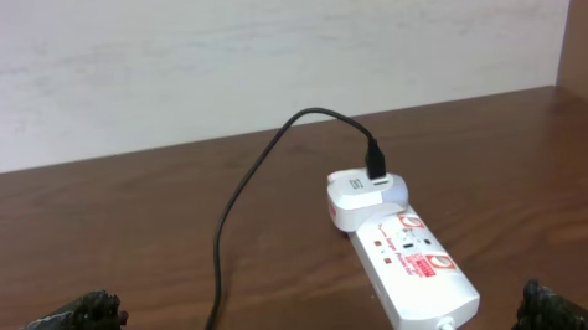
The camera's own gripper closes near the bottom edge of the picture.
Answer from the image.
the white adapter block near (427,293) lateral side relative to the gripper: right
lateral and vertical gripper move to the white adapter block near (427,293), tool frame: right: 8.3 cm, down: 12.0 cm
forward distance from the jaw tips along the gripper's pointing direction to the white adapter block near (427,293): 15.3 cm
